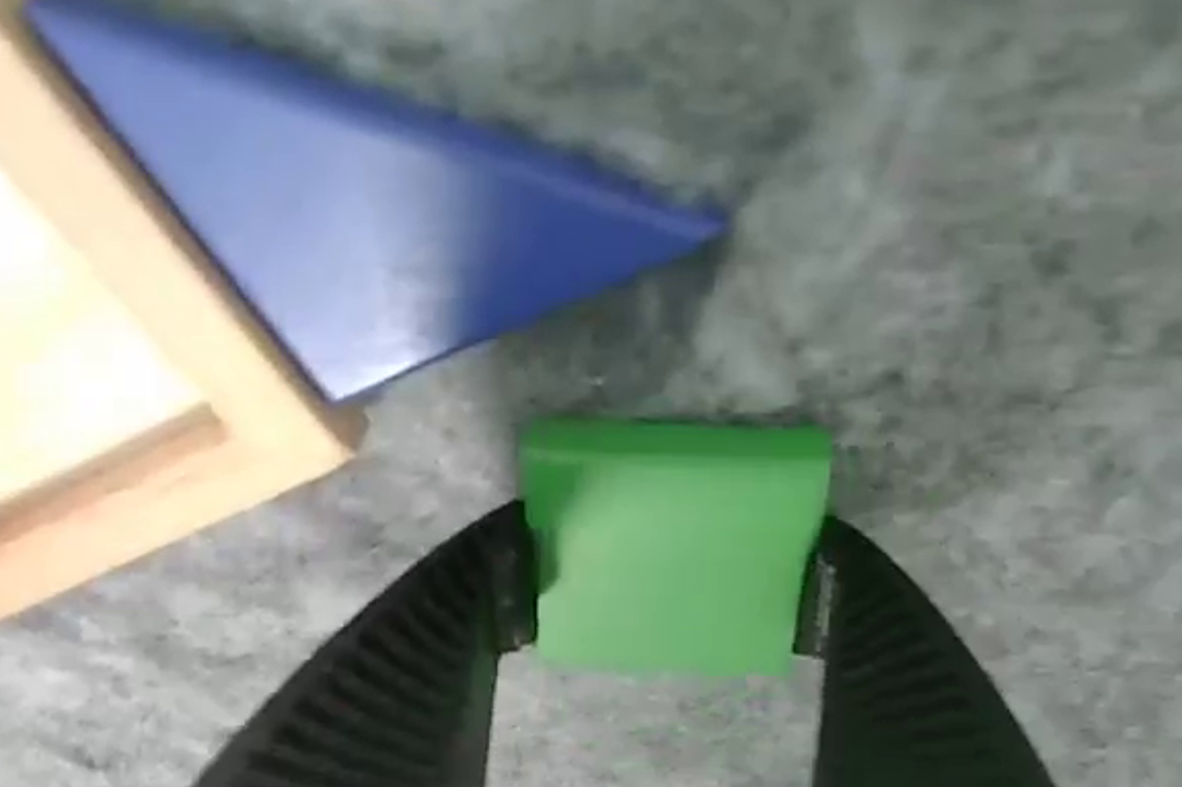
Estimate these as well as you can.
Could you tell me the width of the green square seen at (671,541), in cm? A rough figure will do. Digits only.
4
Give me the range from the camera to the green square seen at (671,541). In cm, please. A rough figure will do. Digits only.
12
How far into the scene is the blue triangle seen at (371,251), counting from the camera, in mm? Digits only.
101
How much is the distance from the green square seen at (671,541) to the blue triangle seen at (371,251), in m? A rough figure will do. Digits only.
0.05
